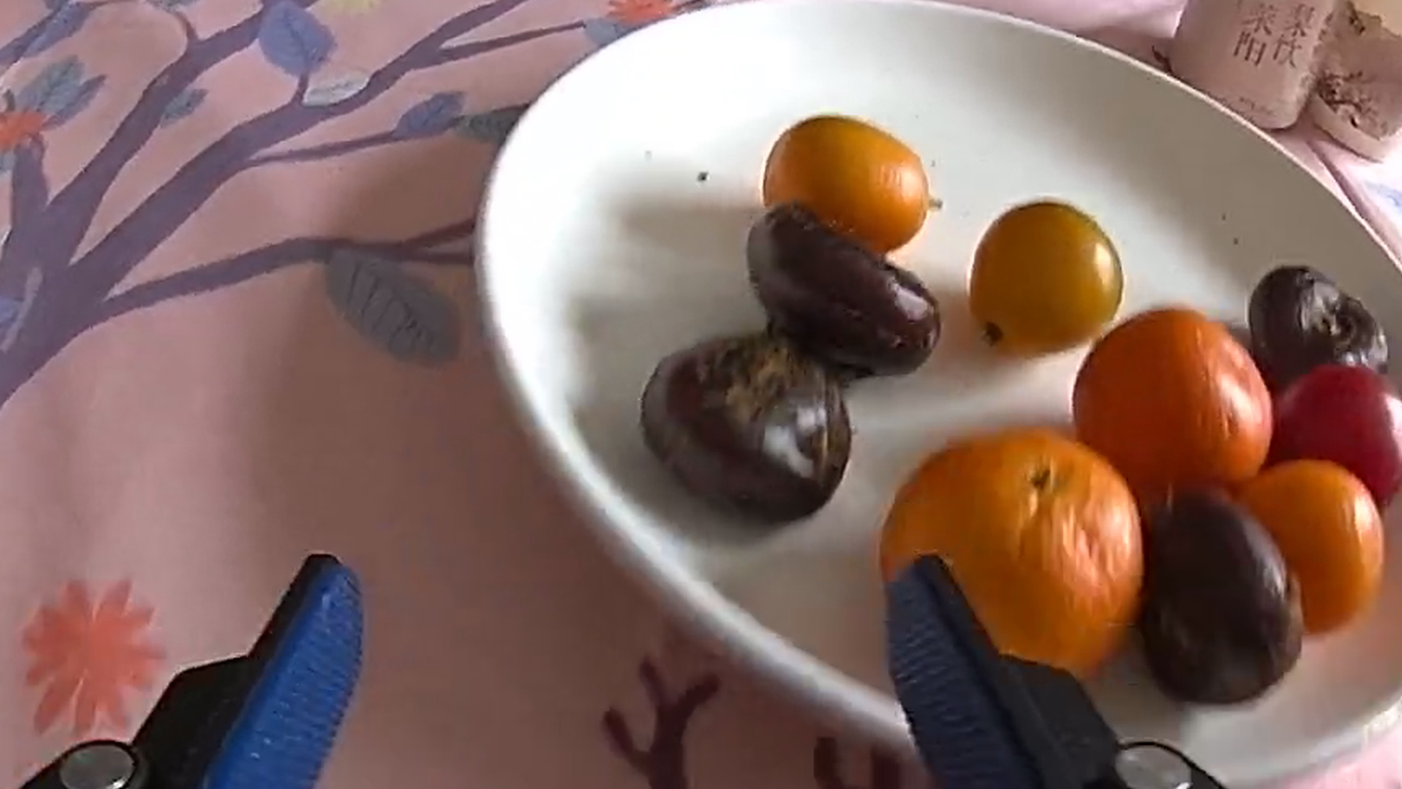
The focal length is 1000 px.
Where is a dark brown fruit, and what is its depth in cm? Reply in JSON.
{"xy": [829, 294], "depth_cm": 19.7}
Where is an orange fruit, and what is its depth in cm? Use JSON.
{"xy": [1036, 528], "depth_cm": 14.2}
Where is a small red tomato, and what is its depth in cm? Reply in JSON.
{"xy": [1342, 410], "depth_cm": 17.4}
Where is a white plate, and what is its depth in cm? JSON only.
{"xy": [621, 200], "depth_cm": 25.1}
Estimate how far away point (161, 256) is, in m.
0.241
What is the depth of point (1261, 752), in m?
0.129
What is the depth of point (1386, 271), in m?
0.228
